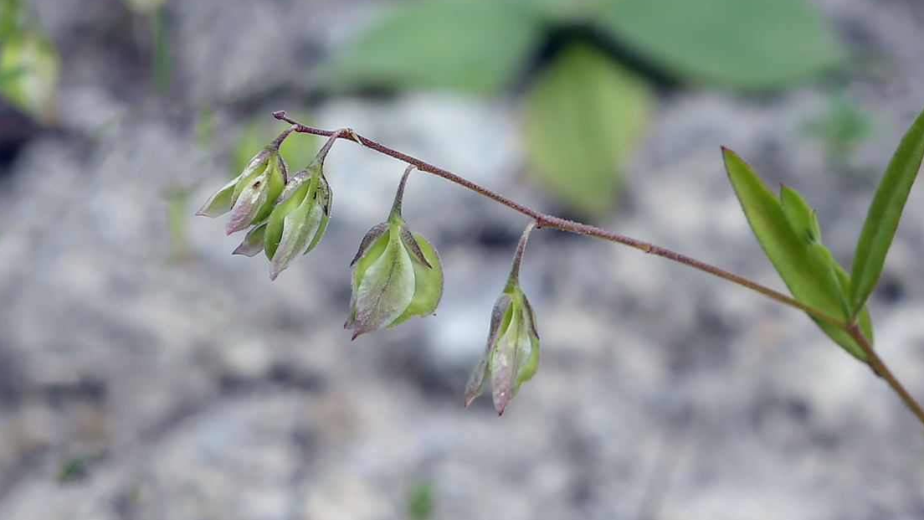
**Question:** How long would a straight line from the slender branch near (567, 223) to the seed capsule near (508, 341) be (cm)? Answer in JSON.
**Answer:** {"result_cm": 0.8}

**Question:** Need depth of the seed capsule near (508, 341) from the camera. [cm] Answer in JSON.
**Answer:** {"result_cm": 7.6}

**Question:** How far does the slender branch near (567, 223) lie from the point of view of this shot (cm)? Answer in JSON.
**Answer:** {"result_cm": 7.3}

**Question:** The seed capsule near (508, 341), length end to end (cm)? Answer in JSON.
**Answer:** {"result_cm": 1.1}

